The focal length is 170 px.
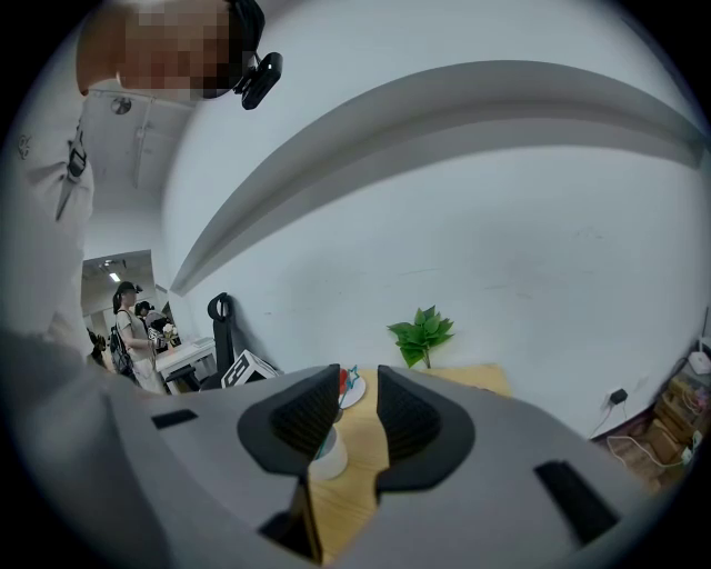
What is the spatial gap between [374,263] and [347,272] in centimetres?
10.1

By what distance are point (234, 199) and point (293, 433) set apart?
0.785m

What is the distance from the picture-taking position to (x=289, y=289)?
682mm

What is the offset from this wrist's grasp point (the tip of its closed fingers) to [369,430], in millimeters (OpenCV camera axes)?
(34, 299, 216)

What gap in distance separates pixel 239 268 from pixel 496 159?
3.921 ft

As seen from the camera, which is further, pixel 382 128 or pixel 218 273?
pixel 218 273

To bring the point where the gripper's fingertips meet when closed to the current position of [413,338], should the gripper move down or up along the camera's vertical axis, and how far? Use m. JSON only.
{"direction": "down", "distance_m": 0.093}

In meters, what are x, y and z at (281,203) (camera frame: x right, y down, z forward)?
(-0.313, -0.325, 0.616)

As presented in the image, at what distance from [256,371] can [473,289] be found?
502mm

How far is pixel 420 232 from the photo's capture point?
432mm

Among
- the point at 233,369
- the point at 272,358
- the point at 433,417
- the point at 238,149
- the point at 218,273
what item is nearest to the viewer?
the point at 433,417

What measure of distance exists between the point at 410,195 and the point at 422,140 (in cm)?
17.1

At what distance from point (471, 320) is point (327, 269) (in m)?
0.482

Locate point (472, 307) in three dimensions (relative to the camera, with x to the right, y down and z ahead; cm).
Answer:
(31.4, 6.7, 40.5)

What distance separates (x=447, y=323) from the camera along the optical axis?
0.413 m

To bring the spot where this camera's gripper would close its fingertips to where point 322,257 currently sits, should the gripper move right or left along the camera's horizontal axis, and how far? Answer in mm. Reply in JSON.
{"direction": "left", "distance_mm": 117}

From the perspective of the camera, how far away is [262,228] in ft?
2.265

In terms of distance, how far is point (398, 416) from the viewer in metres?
0.078

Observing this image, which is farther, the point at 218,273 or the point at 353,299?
the point at 218,273

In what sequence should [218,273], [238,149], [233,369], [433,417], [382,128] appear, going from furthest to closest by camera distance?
[218,273] → [238,149] → [382,128] → [233,369] → [433,417]

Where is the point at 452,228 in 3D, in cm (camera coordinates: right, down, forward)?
(24.8, -14.3, 39.5)

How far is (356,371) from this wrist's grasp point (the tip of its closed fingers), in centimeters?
53.7

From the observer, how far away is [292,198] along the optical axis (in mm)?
587

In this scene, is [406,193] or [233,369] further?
[406,193]

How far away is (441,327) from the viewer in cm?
41.9

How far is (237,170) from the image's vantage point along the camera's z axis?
0.473m

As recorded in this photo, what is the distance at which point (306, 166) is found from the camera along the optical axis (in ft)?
1.657
